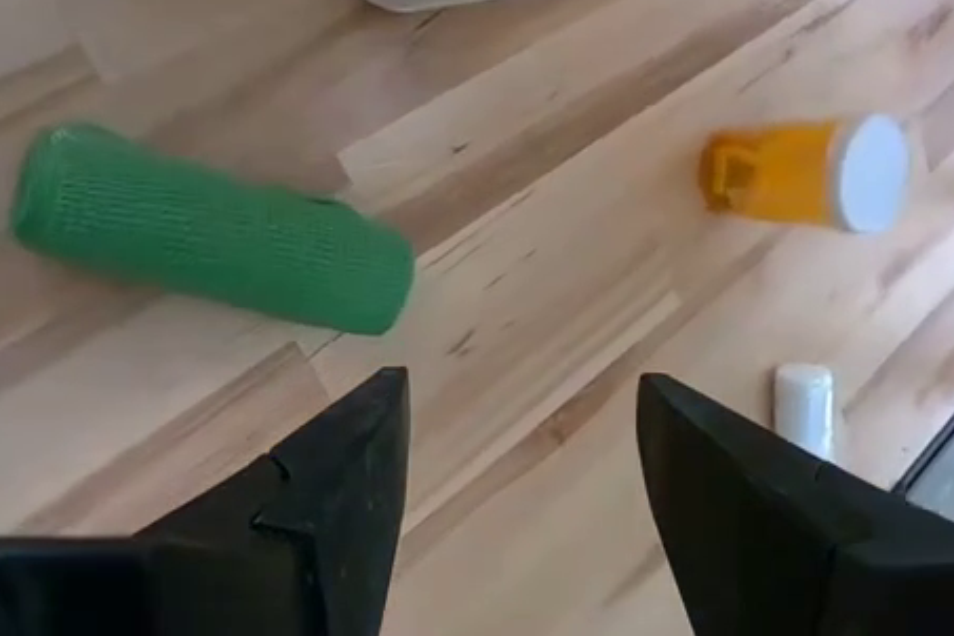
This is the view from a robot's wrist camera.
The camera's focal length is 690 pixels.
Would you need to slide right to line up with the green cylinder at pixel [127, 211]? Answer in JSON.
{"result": false}
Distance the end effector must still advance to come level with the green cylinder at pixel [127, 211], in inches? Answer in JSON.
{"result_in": 2.4}
